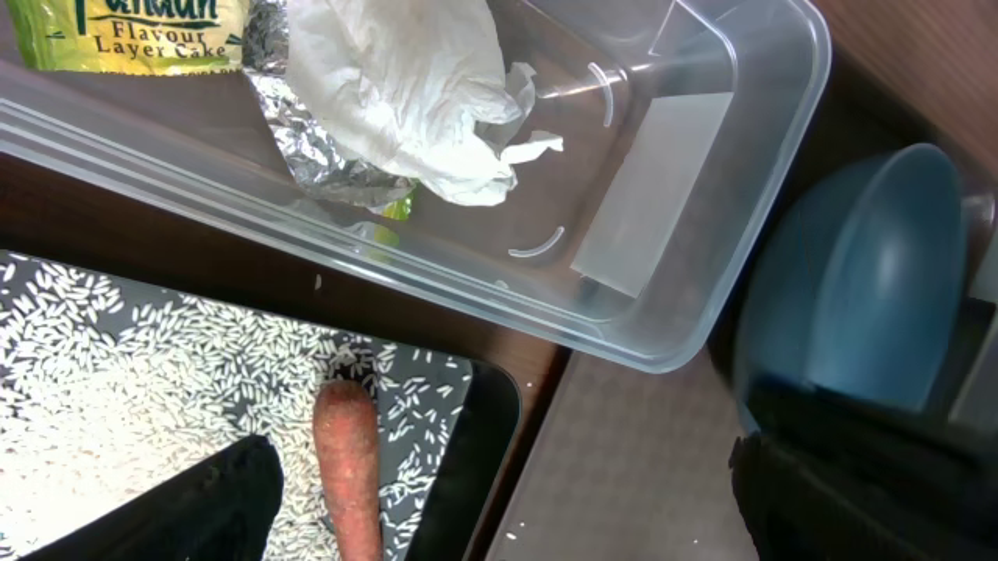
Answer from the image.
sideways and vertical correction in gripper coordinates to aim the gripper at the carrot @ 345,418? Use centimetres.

left by 6.5 cm; down by 7.2 cm

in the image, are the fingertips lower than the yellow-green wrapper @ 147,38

yes

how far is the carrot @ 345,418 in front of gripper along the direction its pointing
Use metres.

~0.093 m

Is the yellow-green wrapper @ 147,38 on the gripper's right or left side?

left

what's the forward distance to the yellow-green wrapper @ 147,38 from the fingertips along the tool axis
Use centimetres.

~11.9 cm

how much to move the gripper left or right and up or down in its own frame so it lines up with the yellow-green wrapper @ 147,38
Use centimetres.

left by 12.1 cm; up by 7.2 cm

